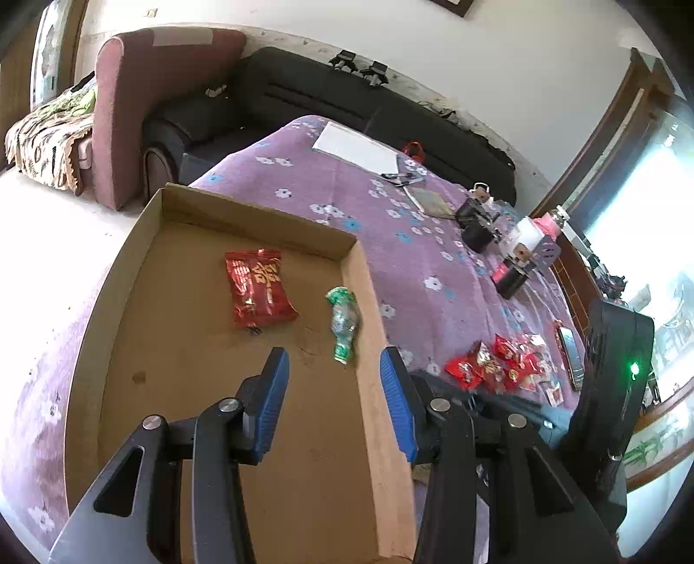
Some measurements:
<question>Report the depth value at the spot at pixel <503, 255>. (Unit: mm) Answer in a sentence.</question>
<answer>The spot at pixel <503, 255> is at a depth of 523mm.</answer>
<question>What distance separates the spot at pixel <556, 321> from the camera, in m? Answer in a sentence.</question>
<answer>The z-distance from the camera to the spot at pixel <556, 321> is 0.449m.</answer>
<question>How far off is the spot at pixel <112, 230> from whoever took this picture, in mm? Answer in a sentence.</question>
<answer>The distance from the camera to the spot at pixel <112, 230> is 927mm.</answer>
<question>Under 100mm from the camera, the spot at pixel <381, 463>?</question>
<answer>No</answer>
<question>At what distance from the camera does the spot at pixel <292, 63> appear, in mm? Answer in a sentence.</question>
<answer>From the lens, the spot at pixel <292, 63> is about 1078mm away.</answer>
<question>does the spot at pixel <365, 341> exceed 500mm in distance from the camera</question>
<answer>No</answer>
